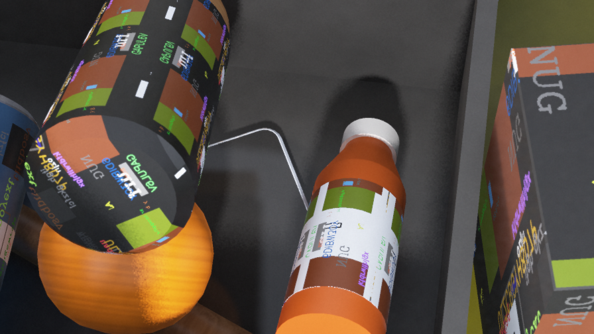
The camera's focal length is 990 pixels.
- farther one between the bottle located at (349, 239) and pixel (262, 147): pixel (262, 147)
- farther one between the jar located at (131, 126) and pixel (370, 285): pixel (370, 285)
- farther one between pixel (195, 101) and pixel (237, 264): pixel (237, 264)
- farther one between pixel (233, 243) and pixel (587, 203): pixel (233, 243)
